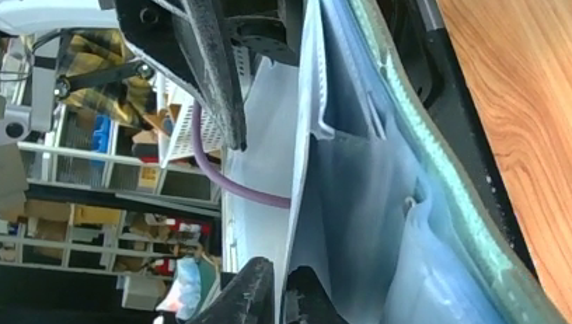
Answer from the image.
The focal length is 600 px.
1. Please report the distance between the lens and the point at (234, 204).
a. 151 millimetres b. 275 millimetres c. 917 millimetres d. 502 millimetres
c
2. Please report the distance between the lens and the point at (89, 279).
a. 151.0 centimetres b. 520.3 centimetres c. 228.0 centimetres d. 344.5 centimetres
b
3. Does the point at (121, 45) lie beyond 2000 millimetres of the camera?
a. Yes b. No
b
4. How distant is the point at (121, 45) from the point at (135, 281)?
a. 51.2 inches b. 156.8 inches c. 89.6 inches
b
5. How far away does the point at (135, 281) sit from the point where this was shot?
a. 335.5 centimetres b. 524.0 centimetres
b
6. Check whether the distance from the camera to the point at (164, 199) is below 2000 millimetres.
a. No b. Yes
a
